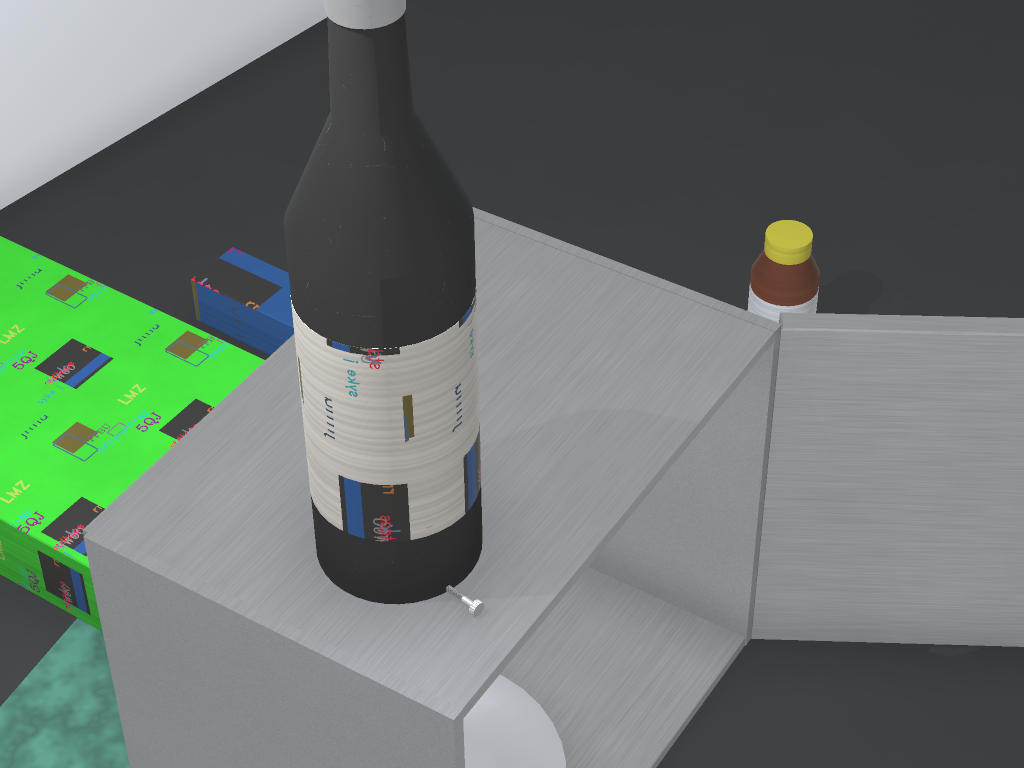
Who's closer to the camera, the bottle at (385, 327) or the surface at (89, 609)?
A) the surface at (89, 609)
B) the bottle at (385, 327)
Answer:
B)
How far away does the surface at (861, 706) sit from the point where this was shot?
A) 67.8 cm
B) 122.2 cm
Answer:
B)
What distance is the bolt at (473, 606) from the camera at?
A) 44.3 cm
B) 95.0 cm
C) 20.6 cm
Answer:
B)
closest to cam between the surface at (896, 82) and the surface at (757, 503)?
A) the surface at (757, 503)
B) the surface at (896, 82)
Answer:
A)
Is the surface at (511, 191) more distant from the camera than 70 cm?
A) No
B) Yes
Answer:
B)
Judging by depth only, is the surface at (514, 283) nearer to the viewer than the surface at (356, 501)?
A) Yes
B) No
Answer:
B)
